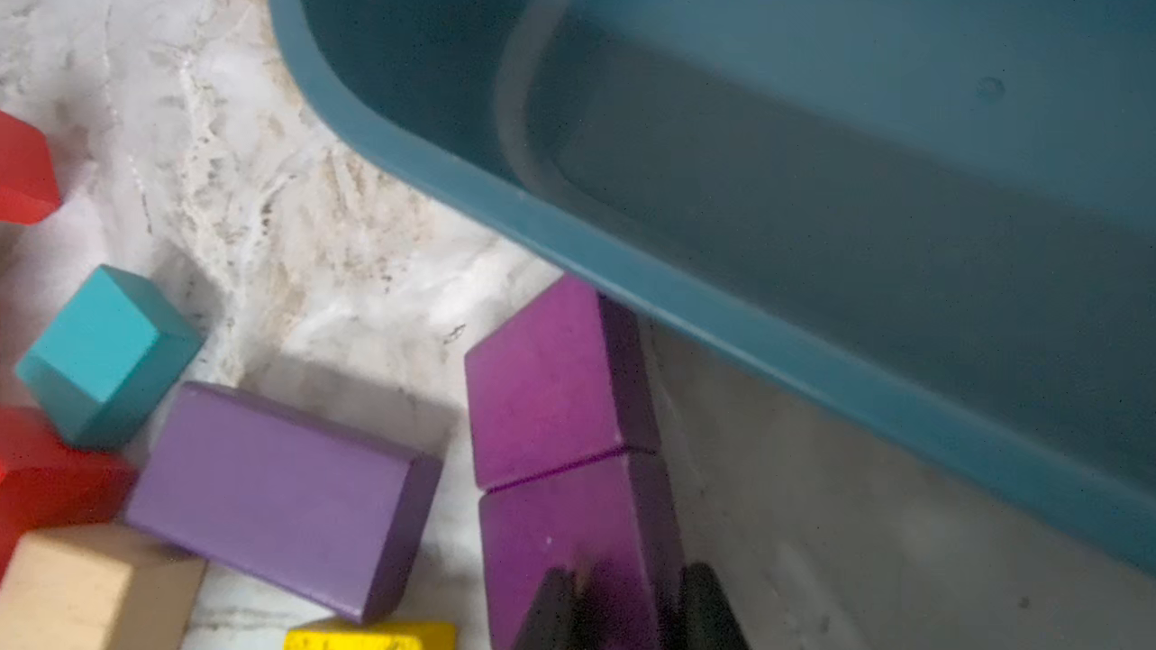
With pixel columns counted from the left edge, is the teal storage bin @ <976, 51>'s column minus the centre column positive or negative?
Positive.
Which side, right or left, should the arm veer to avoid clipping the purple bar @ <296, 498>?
Right.
